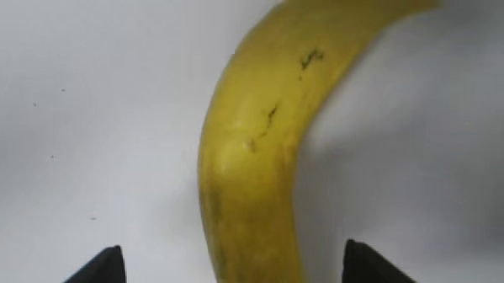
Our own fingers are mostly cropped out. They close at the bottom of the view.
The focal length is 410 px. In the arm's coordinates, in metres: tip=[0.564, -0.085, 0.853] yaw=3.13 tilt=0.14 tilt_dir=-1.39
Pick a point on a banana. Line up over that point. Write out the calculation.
Banana: at (251, 194)
Spot straight below the gripper: (233, 251)
Gap right in the image: about 0.006 m
Gap up in the image: about 0.020 m
Image right, in the arm's axes = (cos(yaw), sin(yaw)) = (cos(3.13), sin(3.13)) = (-1.000, 0.012)
Image up, in the arm's axes = (-sin(yaw), cos(yaw)) = (-0.012, -1.000)
Move = gap right * image right + gap up * image up = 0.006 * (-1.000, 0.012) + 0.020 * (-0.012, -1.000) = (-0.006, -0.020) m
Goal = tip + move = (0.564, -0.085) + (-0.006, -0.020) = (0.558, -0.105) m
Distance to move = sqrt((-0.006)^2 + (-0.020)^2) = 0.021 m
Lined up already (within 0.02 m)? 0.021 >= 0.02, so no
